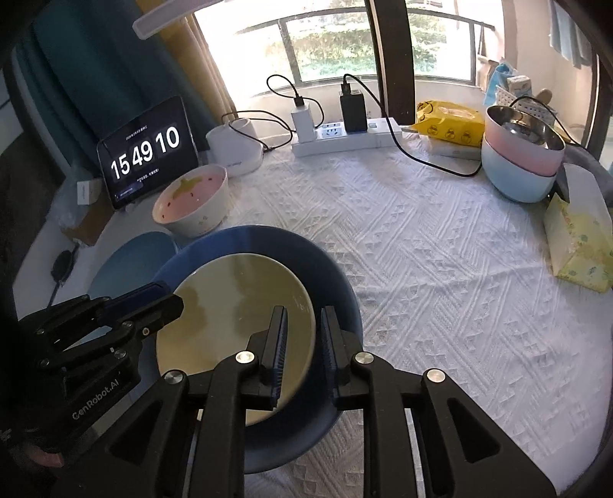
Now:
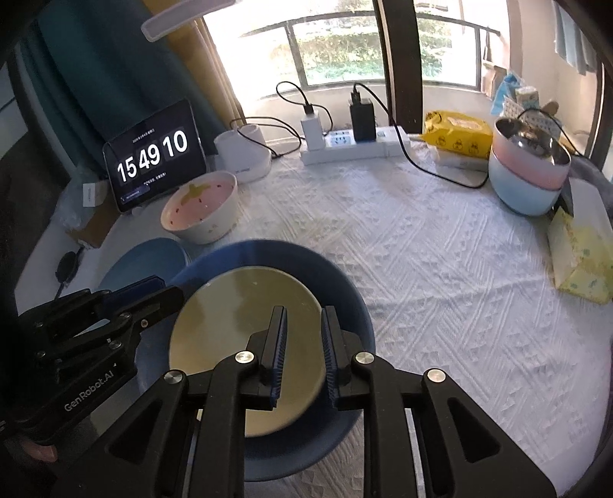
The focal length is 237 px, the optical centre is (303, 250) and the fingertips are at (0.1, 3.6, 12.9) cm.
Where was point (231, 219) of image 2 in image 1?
[222, 211]
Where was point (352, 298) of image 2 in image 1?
[344, 288]
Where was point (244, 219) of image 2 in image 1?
[235, 211]
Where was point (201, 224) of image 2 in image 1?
[191, 216]
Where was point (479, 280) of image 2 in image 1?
[474, 267]
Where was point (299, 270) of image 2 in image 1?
[290, 260]
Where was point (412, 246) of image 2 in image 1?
[404, 234]
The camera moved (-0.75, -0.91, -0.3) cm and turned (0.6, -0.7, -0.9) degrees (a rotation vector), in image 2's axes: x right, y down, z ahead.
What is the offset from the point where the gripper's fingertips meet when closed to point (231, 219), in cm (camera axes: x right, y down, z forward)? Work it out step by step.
Same point in image 1: (222, 211)
Lens distortion: small
With the camera's turn undone = (222, 211) rotated by (-0.6, 0.7, 0.9) degrees = (226, 212)
Parallax in y = 212 − 219 = -7 px, too small to triangulate
Estimated depth ≈ 29.2 cm
Right of the camera ≈ -9.1 cm
Down from the camera ≈ -4.0 cm
From the fingertips = (right, down, depth) − fingertips = (-9.1, -4.0, 29.2) − (0.1, 3.6, 12.9) = (-9.2, -7.6, 16.3) cm
Would closing now pinch that exact spot? no
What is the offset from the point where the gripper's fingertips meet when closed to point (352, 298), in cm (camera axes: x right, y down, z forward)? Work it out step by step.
Same point in image 1: (344, 288)
Lens distortion: small
With the camera's turn undone = (344, 288) rotated by (-0.6, 0.7, 0.9) degrees = (346, 291)
Parallax in y = 291 − 298 = -7 px, too small to triangulate
Estimated depth ≈ 13.0 cm
Right of the camera = (x − centre x) × depth ÷ focal length = (352 − 303) × 13.0 ÷ 237 = 2.7 cm
Down from the camera = (y − centre y) × depth ÷ focal length = (298 − 250) × 13.0 ÷ 237 = 2.6 cm
From the fingertips = (right, down, depth) − fingertips = (2.7, 2.6, 13.0) − (0.1, 3.6, 12.9) = (2.6, -1.0, 0.1) cm
Would closing now pinch that exact spot? maybe
